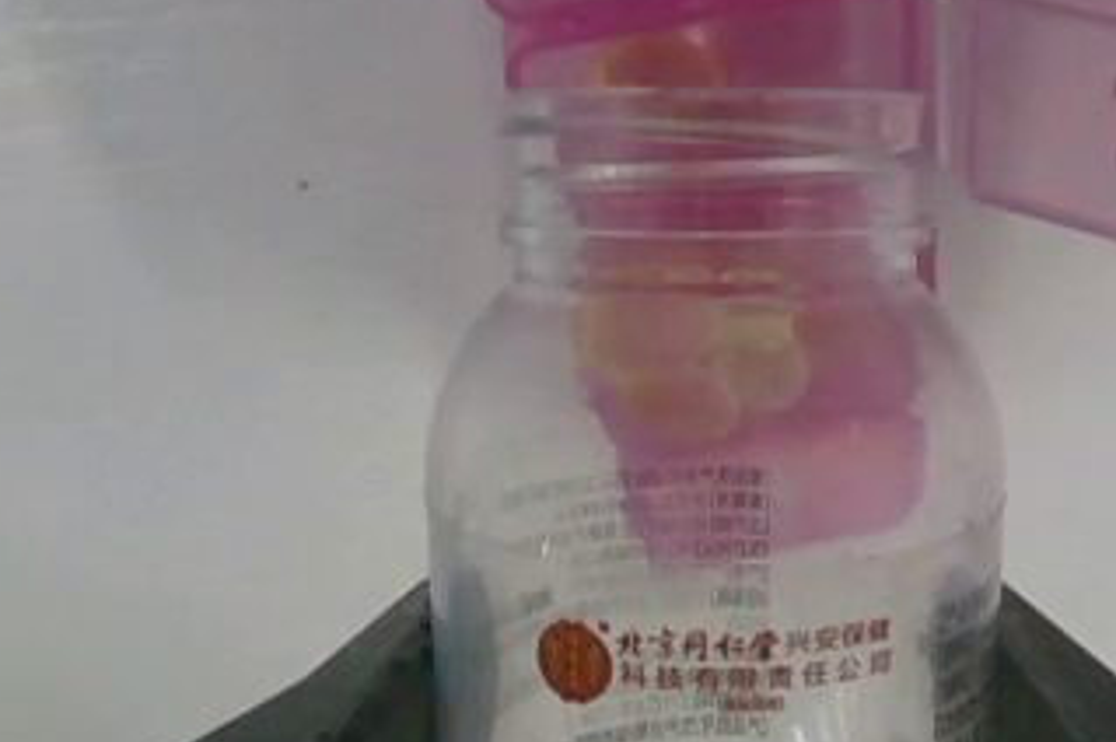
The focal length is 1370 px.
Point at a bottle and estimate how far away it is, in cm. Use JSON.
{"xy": [715, 474], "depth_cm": 10.2}
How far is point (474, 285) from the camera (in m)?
0.169
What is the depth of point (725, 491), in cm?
10.2
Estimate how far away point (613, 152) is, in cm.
10.4
